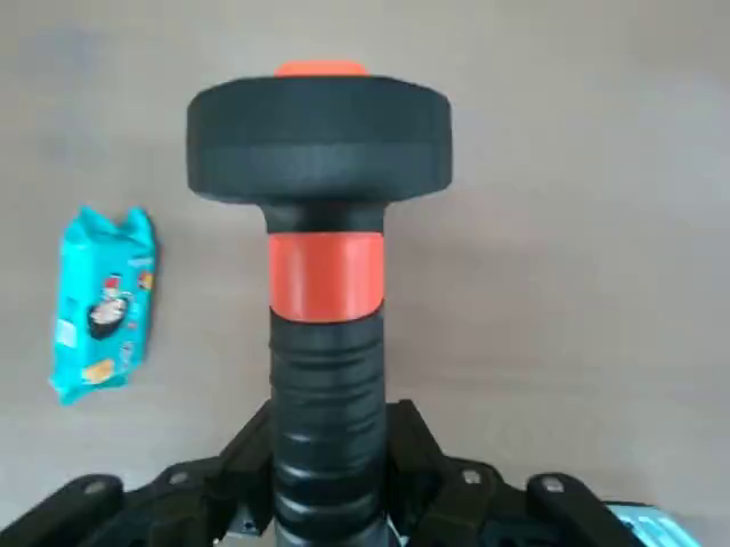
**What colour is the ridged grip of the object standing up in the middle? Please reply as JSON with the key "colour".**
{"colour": "black"}

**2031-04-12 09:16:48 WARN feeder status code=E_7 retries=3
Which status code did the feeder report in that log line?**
E_7

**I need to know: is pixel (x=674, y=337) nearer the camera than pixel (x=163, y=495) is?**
No.

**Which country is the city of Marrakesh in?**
Morocco

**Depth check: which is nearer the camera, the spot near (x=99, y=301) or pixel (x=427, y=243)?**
Should be the spot near (x=99, y=301).

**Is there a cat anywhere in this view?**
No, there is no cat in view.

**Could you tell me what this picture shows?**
A wide-headed object with a ridged handle is held up close to the camera by a gripper, with a small wrapped packet lying on the plain surface behind it.

